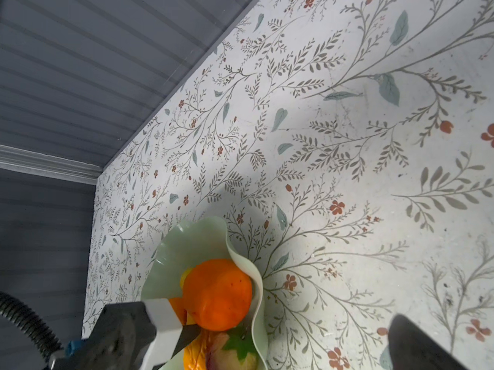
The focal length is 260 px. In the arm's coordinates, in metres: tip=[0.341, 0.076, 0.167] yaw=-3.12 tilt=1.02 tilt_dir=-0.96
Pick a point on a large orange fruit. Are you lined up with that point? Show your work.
Large orange fruit: at (218, 286)
Going straight down, the gripper lands at: (390, 298)
Error right in the picture ≈ -0.146 m
Error up in the picture ≈ 0.007 m
Picture right, in the arm's axes = (cos(yaw), sin(yaw)) = (cos(-3.12), sin(-3.12)) = (-1.000, -0.022)
Picture up, in the arm's axes = (-sin(yaw), cos(yaw)) = (0.022, -1.000)
Move = error right * picture right + error up * picture up = -0.146 * (-1.000, -0.022) + 0.007 * (0.022, -1.000) = (0.146, -0.004) m
Target = tip + move = (0.341, 0.076) + (0.146, -0.004) = (0.487, 0.072) m
Distance to move = sqrt(0.146^2 + (-0.004)^2) = 0.146 m
Lined up (within 0.02 m)? 0.146 >= 0.02, so no
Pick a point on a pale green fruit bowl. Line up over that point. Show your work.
Pale green fruit bowl: at (197, 242)
Going straight down, the gripper lands at: (390, 298)
Error right in the picture ≈ -0.216 m
Error up in the picture ≈ 0.055 m
Picture right, in the arm's axes = (cos(yaw), sin(yaw)) = (cos(-3.12), sin(-3.12)) = (-1.000, -0.022)
Picture up, in the arm's axes = (-sin(yaw), cos(yaw)) = (0.022, -1.000)
Move = error right * picture right + error up * picture up = -0.216 * (-1.000, -0.022) + 0.055 * (0.022, -1.000) = (0.217, -0.050) m
Target = tip + move = (0.341, 0.076) + (0.217, -0.050) = (0.558, 0.026) m
Distance to move = sqrt(0.217^2 + (-0.050)^2) = 0.223 m
Lined up already (within 0.02 m)? 0.223 >= 0.02, so no
